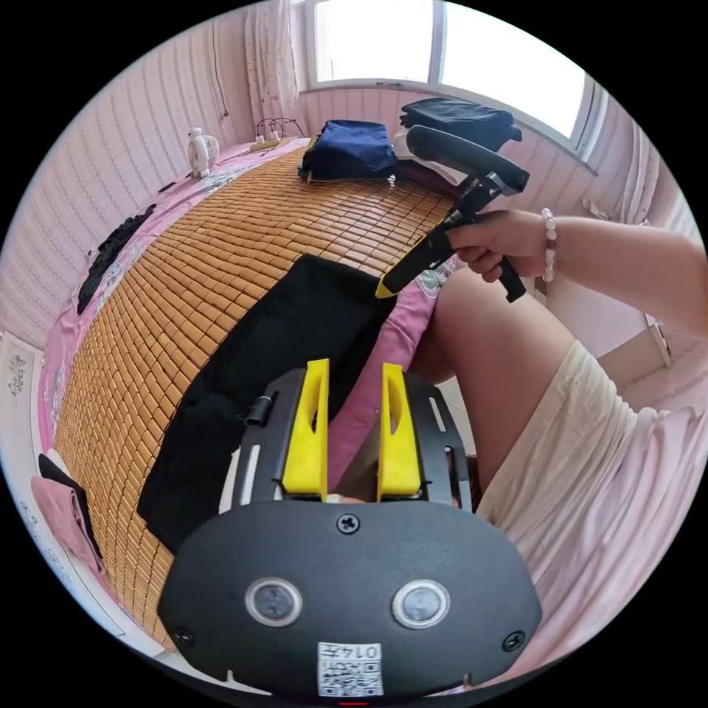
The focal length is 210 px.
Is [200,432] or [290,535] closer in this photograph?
[290,535]

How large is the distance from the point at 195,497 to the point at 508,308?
25.44 inches

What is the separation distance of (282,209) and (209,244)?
26.8 centimetres

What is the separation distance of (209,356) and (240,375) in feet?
0.348

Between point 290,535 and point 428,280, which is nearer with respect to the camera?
point 290,535

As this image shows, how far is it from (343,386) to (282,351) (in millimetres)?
127

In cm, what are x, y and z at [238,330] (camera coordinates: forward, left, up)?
(38.6, 24.1, 6.4)

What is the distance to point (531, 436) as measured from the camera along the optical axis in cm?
19.8

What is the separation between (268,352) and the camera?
35.9 centimetres

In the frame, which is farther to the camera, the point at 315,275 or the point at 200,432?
the point at 315,275

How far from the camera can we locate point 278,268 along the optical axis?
0.454 m

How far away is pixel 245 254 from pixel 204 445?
0.482 m

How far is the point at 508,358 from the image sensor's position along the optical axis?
272 mm

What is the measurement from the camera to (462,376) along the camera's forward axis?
36.4 centimetres

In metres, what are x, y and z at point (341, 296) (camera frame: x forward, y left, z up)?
(0.404, 0.028, 0.129)

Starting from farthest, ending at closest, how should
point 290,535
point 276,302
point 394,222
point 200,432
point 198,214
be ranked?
1. point 198,214
2. point 394,222
3. point 276,302
4. point 200,432
5. point 290,535

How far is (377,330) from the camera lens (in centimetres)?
38.6

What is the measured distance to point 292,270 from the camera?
431 millimetres

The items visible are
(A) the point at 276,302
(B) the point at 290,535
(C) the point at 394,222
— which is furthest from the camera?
(C) the point at 394,222

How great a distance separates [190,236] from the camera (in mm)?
548

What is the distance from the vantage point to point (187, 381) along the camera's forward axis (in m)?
0.348

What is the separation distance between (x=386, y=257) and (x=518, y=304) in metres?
0.309

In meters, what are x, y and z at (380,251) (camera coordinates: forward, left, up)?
(0.464, -0.060, 0.266)
